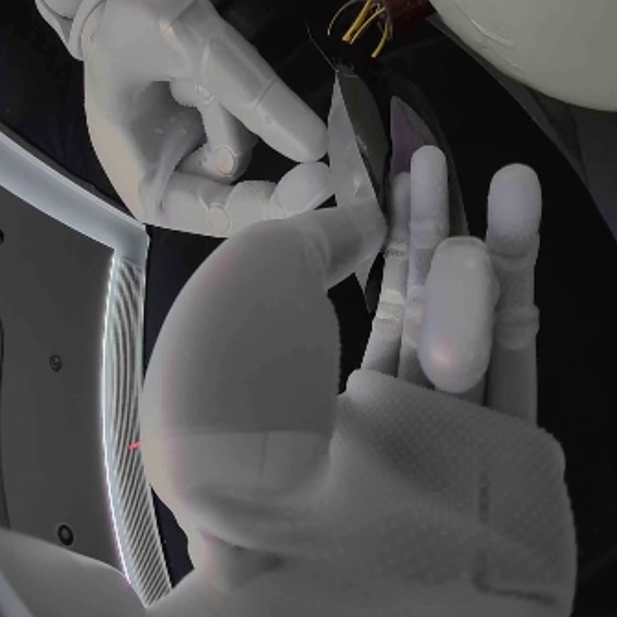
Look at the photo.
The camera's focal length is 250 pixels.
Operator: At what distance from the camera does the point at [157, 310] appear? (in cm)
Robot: Approximately 127.4 centimetres.
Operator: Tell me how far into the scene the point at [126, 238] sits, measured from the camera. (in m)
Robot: About 1.328 metres.
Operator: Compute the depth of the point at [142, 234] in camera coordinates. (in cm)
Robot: Around 144.4 centimetres.
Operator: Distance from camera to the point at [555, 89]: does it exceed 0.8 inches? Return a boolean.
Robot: true
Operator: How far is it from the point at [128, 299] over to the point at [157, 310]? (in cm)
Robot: Best guess: 21.1 centimetres.
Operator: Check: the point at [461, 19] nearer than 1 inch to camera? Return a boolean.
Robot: false
